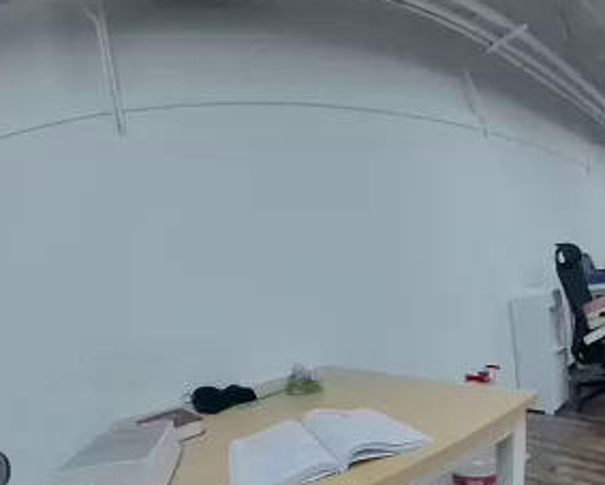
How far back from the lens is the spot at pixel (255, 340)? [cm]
139.2 cm
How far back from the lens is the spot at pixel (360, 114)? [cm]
214.2 cm
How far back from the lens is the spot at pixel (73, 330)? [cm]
107.0 cm
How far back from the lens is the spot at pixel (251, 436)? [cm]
62.3 cm
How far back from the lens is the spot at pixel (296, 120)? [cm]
189.4 cm
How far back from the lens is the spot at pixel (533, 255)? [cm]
267.1 cm
